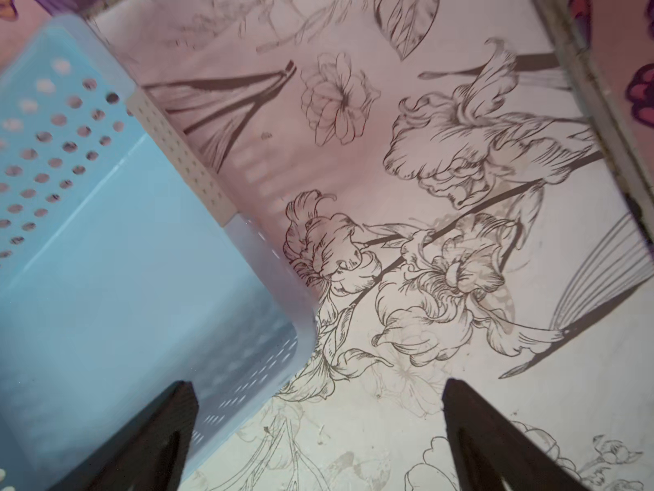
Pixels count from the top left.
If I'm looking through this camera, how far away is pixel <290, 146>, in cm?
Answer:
20.5 centimetres.
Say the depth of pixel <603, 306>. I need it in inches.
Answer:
6.9 inches.
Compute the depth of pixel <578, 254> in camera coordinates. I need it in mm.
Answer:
178 millimetres.
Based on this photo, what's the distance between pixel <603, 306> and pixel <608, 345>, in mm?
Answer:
23 millimetres.
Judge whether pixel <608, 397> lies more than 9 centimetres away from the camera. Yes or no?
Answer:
Yes.
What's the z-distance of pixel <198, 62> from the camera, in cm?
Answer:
21.6 centimetres.
